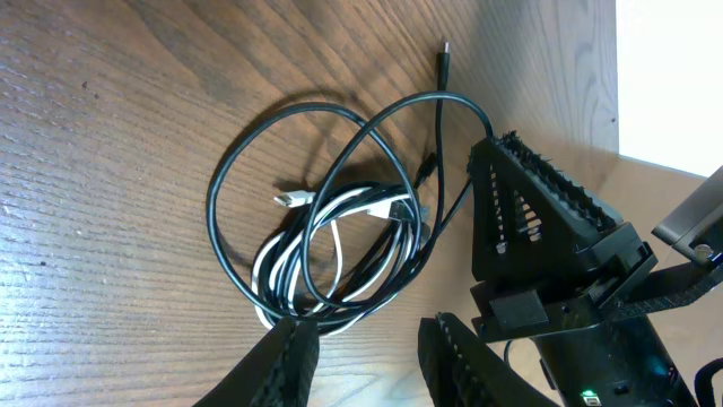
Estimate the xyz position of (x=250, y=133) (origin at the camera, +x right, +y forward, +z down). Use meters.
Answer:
(-0.055, 0.177, -0.034)

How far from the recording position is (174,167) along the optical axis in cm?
16.0

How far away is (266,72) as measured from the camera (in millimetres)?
172

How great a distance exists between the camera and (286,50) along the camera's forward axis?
17.5cm

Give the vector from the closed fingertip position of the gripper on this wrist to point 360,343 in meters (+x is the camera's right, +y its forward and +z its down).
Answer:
(-0.002, 0.249, 0.097)

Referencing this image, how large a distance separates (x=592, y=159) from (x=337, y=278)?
2.136ft

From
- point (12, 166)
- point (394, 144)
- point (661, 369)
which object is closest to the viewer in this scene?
point (12, 166)

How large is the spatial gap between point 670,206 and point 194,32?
3.218ft

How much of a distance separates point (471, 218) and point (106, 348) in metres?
0.34

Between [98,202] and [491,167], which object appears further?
[491,167]

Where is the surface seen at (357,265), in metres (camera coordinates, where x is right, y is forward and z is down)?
(-0.005, 0.288, 0.048)

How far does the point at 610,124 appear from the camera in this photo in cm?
69.8

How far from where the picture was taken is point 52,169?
130 mm

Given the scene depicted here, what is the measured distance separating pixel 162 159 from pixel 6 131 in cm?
4.8

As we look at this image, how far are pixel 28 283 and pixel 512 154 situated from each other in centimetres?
23.0

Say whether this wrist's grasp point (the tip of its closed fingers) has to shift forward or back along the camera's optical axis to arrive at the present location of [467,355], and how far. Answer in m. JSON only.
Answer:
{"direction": "back", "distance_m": 0.025}

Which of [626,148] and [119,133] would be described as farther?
[626,148]

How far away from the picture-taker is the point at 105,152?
0.457 feet

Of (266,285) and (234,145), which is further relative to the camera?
(266,285)

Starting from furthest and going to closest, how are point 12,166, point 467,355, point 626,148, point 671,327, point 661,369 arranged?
1. point 626,148
2. point 671,327
3. point 661,369
4. point 12,166
5. point 467,355

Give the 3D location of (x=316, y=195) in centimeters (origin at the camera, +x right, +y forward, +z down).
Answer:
(-2.6, 20.4, -0.5)

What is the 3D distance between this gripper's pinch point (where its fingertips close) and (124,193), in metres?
0.12

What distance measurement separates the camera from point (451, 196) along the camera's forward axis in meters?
0.35

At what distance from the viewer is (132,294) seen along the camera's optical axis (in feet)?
0.56

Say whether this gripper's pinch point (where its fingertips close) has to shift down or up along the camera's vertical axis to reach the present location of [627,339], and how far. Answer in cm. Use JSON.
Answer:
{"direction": "down", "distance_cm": 2.9}

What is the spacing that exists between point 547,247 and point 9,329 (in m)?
0.23

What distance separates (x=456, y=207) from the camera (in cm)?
35.0
